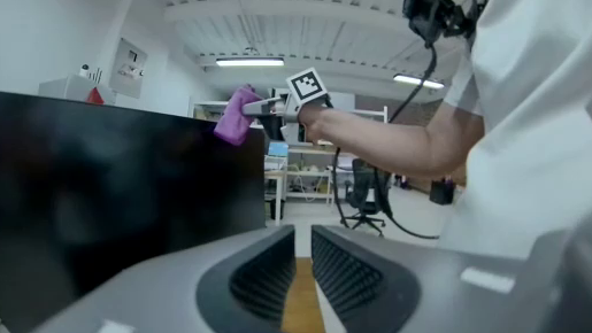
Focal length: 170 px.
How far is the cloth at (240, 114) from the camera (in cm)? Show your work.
Actual size ≈ 6.6 cm
Edges: (225, 108), (252, 120)
Size in pixels = √((252 - 225)² + (120 - 108)²) = 30 px
Depth = focal length × actual size / size in pixels = 170 × 6.6 / 30 = 37.4 cm
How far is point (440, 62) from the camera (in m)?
2.477
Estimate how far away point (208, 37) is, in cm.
241.9
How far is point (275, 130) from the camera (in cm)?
40.5
